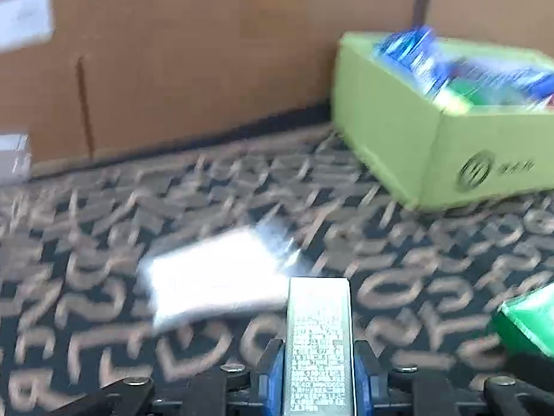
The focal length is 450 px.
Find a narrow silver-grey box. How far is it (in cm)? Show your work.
Location: (317, 384)
Opposite edges: (285, 362), (352, 363)
Size in pixels = sqrt((352 - 285)**2 + (363 - 362)**2) = 67 px
Actual size ~ 1.9 cm
Distance from the camera = focal length * actual size / size in pixels = 450 * 1.9 / 67 = 12.8 cm
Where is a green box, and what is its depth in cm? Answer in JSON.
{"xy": [436, 159], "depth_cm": 31.0}
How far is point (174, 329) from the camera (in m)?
0.229
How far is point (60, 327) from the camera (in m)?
0.215
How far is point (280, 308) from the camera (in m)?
0.250
